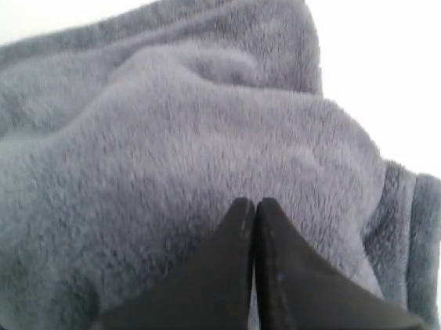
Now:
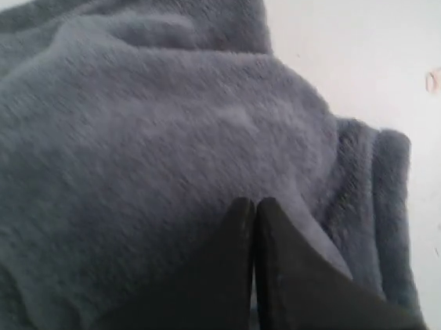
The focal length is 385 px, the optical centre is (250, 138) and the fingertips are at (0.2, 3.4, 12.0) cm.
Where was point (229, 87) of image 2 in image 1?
[294, 126]
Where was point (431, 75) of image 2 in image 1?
out of view
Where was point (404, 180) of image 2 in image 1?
[440, 223]
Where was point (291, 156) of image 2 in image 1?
[352, 195]
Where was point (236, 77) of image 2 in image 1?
[300, 117]
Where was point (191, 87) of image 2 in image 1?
[262, 124]
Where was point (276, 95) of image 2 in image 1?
[336, 137]
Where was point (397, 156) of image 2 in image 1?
[436, 200]
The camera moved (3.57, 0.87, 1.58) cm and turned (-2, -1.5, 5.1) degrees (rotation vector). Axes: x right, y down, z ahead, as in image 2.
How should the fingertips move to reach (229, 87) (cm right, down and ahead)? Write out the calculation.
Match in image 1: (294, 126)
Lens distortion: small
With the camera's turn undone = (294, 126) rotated by (2, 1.5, -5.1) degrees = (302, 108)
Parallax in x = 302 - 229 = 73 px
Pixels from centre = 302 - 250 = 52 px
Depth = (focal length * move right - pixels from centre * move ahead) / parallax = (385 * 3.57 - 52 * 1.58) / 73 = (1374.45 - 82.16) / 73 = 1292.29 / 73 = 17.7 cm
Right of the camera = (x - centre x) * depth / focal length = (229 - 250) * 17.7 / 385 = -1.0 cm
Down from the camera = (y - centre y) * depth / focal length = (87 - 138) * 17.7 / 385 = -2.3 cm
Offset = (right, down, depth) - fingertips = (-1.0, -2.3, 17.7) - (0.2, 3.4, 12.0) = (-1.2, -5.7, 5.7) cm
Between the fingers? no
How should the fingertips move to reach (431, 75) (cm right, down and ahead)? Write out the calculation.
Match in image 1: out of view, so can't triangulate
Depth: about 23.1 cm
Right of the camera: about 10.7 cm
Down from the camera: about -3.7 cm
Offset = (right, down, depth) - fingertips = (10.7, -3.7, 23.1) - (0.2, 3.4, 12.0) = (10.5, -7.1, 11.1) cm
Between the fingers? no
